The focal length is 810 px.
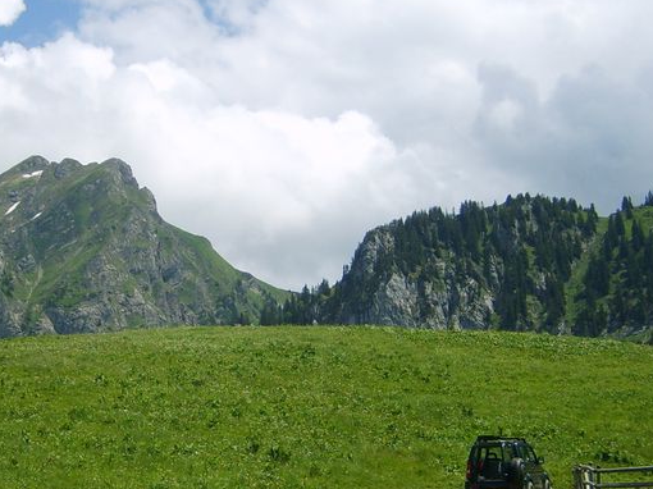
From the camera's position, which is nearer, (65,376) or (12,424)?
(12,424)

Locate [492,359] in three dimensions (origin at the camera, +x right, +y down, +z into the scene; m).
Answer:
(11.15, 7.98, 57.01)

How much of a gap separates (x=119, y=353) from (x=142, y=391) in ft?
30.0

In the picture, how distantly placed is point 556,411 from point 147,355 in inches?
957

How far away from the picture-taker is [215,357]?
5079cm

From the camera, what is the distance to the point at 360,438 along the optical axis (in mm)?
37780

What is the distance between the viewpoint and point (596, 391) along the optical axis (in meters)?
49.5

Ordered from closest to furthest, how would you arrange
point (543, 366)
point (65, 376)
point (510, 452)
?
1. point (510, 452)
2. point (65, 376)
3. point (543, 366)

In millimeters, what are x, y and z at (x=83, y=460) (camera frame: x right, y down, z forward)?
(-9730, 8707, 31095)

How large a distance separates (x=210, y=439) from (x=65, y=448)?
652 cm

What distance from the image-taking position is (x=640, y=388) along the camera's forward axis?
50.7 metres

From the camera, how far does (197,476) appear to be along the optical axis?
101 feet

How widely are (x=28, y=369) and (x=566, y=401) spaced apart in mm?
30231

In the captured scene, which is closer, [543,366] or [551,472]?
[551,472]

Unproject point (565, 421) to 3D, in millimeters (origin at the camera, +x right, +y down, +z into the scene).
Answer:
(12061, 9197, 42996)

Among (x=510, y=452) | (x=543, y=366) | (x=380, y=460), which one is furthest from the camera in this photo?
(x=543, y=366)

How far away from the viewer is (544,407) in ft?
149

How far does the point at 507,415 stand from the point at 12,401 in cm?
2537

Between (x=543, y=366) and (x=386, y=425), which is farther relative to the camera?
(x=543, y=366)

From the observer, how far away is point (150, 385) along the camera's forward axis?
42.9 metres

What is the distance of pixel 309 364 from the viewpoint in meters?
50.2

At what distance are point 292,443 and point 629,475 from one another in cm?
1525

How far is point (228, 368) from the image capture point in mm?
48093
